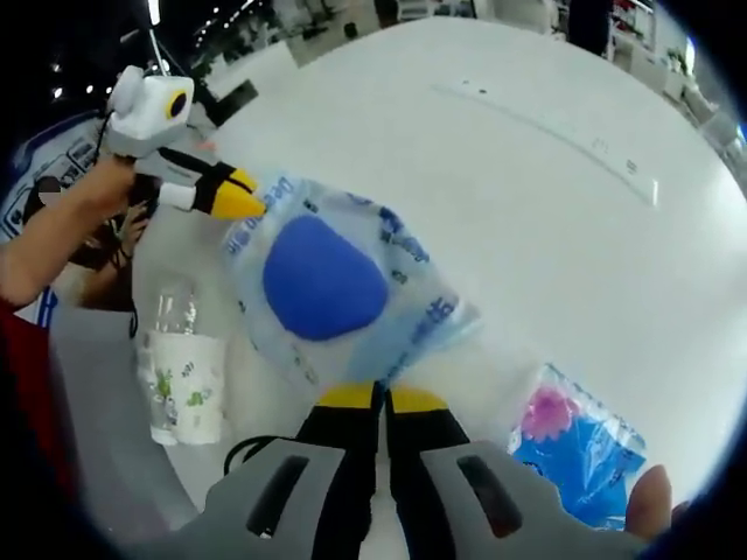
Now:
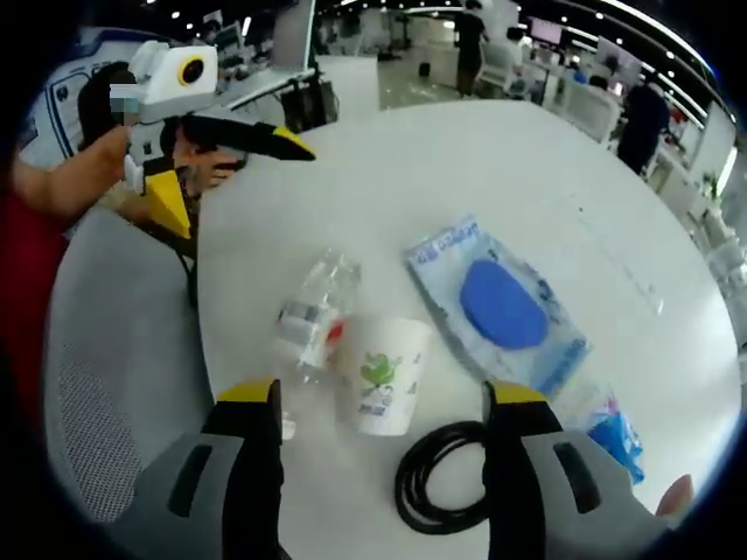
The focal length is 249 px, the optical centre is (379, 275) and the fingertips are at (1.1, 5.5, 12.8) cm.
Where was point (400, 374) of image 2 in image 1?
[174, 386]
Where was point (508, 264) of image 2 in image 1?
[329, 209]
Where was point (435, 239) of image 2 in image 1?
[243, 221]
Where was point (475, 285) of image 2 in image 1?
[277, 260]
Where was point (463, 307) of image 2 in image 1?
[266, 295]
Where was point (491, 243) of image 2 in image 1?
[307, 190]
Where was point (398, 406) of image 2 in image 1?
[187, 417]
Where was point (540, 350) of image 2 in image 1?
[369, 333]
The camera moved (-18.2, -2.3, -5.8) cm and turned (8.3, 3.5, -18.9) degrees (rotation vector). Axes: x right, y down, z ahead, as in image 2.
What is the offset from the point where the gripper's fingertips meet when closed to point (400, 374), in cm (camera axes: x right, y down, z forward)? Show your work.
Match in image 1: (174, 386)
Lens distortion: too large to triangulate
Depth ≈ 15.4 cm
Right of the camera ≈ 1.4 cm
Down from the camera ≈ 6.5 cm
Offset = (right, down, depth) - fingertips = (1.4, 6.5, 15.4) - (1.1, 5.5, 12.8) = (0.3, 1.0, 2.6) cm
Between the fingers? no
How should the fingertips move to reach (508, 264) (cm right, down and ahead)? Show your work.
Match in image 1: (329, 209)
Lens distortion: too large to triangulate
Depth ≈ 25.3 cm
Right of the camera ≈ 14.6 cm
Down from the camera ≈ -1.3 cm
Offset = (right, down, depth) - fingertips = (14.6, -1.3, 25.3) - (1.1, 5.5, 12.8) = (13.5, -6.8, 12.5) cm
Between the fingers? no
